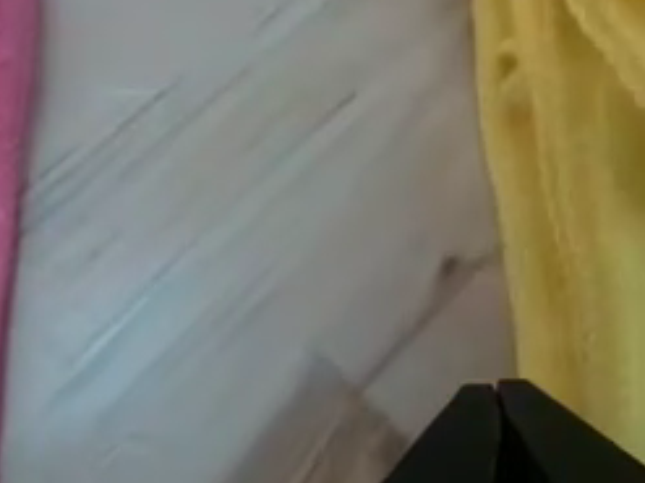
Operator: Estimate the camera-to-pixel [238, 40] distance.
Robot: 0.137 meters
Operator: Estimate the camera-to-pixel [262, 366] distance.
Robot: 0.122 meters
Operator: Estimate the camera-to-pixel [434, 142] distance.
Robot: 0.135 meters
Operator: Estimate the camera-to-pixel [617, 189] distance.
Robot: 0.106 meters
